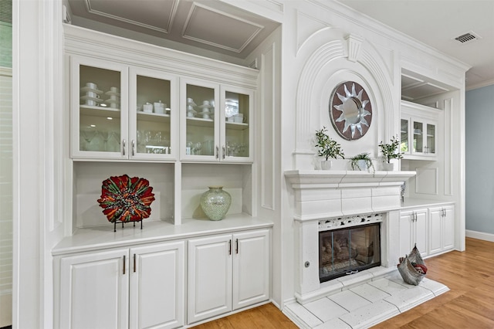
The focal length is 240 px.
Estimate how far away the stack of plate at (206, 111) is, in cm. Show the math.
Edges: (205, 100), (205, 119)
Physical size ≈ 20.0 cm
Apparent size = 119 - 100 = 19 px
Depth = focal length × physical size / apparent size = 240 × 20.0 / 19 = 252.6 cm
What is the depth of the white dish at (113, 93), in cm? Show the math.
Edges: (105, 93), (120, 93)
Physical size ≈ 12.8 cm
Apparent size = 120 - 105 = 15 px
Depth = focal length × physical size / apparent size = 240 × 12.8 / 15 = 204.8 cm
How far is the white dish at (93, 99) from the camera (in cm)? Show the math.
Edges: (79, 97), (103, 100)
Physical size ≈ 19.9 cm
Apparent size = √((103 - 79)² + (100 - 97)²) = 24 px
Depth = focal length × physical size / apparent size = 240 × 19.9 / 24 = 199.0 cm
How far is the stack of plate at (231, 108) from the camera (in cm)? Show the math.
Edges: (231, 98), (231, 116)
Physical size ≈ 19.4 cm
Apparent size = 116 - 98 = 18 px
Depth = focal length × physical size / apparent size = 240 × 19.4 / 18 = 258.7 cm
